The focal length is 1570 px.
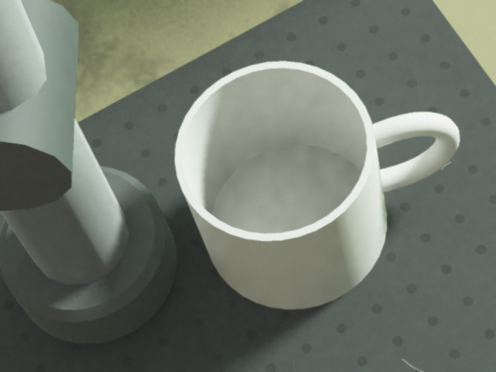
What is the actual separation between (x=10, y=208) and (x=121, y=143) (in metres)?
0.164

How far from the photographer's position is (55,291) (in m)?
0.676

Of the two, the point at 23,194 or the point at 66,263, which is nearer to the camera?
the point at 23,194

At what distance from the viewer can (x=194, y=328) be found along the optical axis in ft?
2.287

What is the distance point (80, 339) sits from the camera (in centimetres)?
69.3

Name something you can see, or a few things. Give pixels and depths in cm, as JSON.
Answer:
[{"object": "mug", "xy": [292, 177], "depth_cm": 71.8}]

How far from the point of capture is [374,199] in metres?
0.658

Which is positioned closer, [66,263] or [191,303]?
[66,263]

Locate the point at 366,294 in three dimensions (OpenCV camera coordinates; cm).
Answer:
(5.3, 4.8, 69.2)

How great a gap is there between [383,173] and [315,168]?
0.130 feet

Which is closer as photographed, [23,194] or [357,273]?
[23,194]

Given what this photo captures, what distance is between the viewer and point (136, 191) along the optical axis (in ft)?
2.270

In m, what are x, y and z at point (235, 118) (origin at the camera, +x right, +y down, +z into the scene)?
(-0.005, -0.030, 0.690)

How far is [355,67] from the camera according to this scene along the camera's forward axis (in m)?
0.744

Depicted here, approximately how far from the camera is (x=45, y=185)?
1.866 ft

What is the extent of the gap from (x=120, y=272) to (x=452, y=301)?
14.6cm

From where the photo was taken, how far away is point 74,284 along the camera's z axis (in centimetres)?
67.6

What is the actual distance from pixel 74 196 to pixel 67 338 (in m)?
0.103
